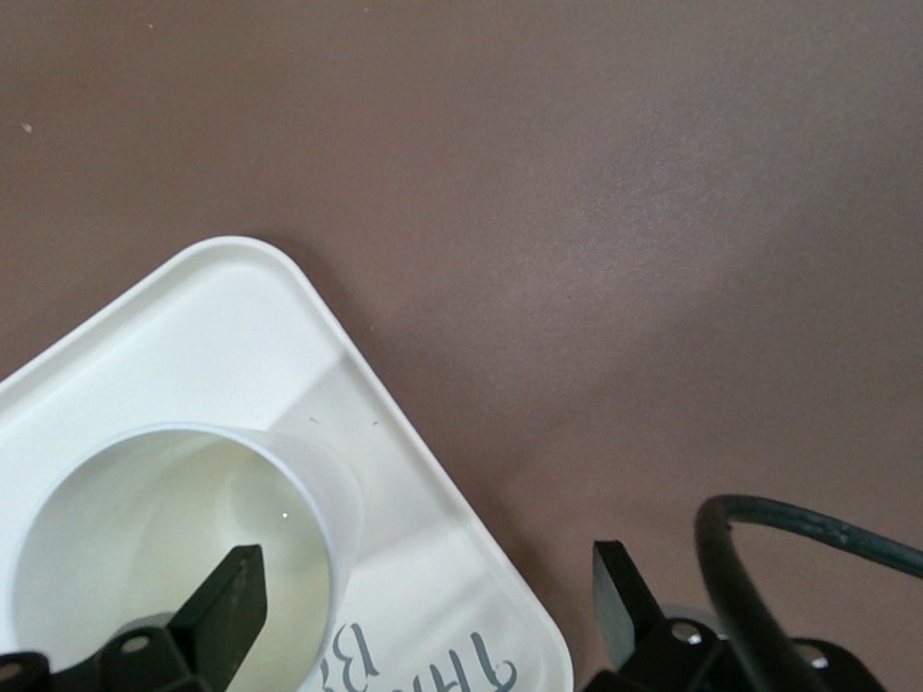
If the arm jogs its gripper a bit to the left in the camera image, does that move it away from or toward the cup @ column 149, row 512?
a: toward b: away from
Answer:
a
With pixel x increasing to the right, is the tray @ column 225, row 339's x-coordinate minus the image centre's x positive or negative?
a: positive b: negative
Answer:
b
